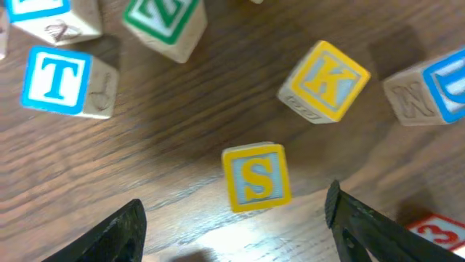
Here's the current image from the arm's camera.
1. Please give the horizontal and the vertical move that line up the jaws with the cube @ [254, 161].
Right 12 mm, up 10 mm
2. Left or right: which way must the jaws travel to line up with the block @ [325, 83]?
Right
3. What's the forward offset of the cube @ [254, 161] from the fingertips along the tool axis?
25 mm
4. Give me the depth of the block @ [325, 83].
115 mm
